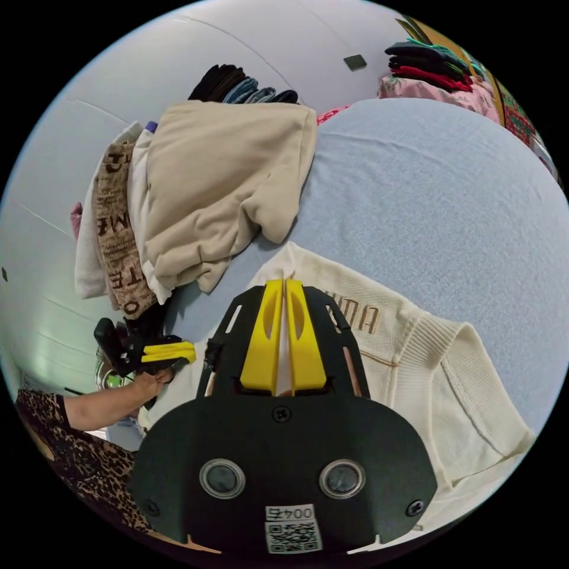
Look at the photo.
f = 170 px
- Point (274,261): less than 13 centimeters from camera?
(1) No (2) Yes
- 1
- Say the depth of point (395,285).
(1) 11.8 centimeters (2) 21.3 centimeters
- 1
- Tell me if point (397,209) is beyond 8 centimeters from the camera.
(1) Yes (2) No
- 1
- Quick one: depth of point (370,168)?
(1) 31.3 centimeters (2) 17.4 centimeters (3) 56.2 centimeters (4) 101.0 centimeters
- 2
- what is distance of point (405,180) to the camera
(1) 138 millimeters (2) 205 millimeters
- 1
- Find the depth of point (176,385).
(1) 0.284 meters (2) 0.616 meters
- 1
